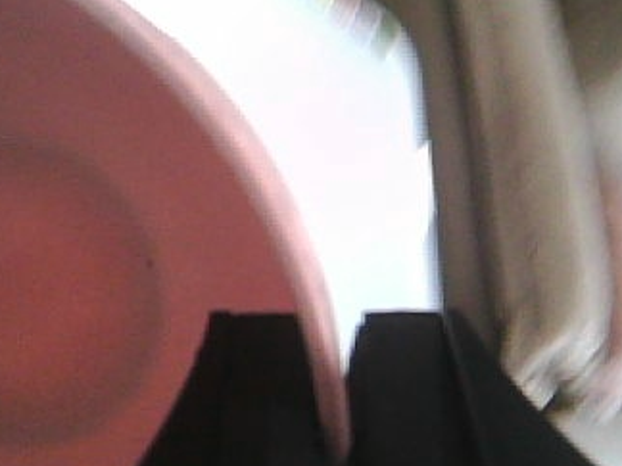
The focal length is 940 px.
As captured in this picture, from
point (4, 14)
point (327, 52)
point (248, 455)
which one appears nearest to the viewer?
point (248, 455)

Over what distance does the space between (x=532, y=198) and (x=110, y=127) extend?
3.275ft

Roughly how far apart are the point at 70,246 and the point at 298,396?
0.277ft

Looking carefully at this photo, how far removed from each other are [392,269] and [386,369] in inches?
25.01

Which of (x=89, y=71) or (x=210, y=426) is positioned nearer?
(x=210, y=426)

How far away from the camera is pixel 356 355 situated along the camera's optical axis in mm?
103

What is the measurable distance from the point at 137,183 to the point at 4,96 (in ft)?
0.085

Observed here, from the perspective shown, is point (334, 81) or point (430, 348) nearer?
point (430, 348)

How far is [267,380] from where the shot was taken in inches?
3.89

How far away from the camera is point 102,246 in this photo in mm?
168

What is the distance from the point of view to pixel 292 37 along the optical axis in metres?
0.718

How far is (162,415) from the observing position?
0.168m

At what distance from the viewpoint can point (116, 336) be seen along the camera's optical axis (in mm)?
171

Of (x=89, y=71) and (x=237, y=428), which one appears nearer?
(x=237, y=428)

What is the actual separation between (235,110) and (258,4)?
59.8cm

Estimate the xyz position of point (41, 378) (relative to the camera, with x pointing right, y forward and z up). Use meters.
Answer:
(-0.049, 0.176, -0.026)

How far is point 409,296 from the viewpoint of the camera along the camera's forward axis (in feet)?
2.422

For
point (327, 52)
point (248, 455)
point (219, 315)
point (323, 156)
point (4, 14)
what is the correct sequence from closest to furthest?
1. point (248, 455)
2. point (219, 315)
3. point (4, 14)
4. point (323, 156)
5. point (327, 52)

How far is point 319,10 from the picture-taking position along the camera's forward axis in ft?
2.501

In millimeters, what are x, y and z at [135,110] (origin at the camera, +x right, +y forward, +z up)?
(-27, 146, 19)

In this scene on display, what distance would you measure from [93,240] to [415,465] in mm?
94

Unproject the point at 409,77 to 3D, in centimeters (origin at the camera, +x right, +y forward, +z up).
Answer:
(9.1, 85.7, 14.2)

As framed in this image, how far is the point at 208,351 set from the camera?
10.4 centimetres
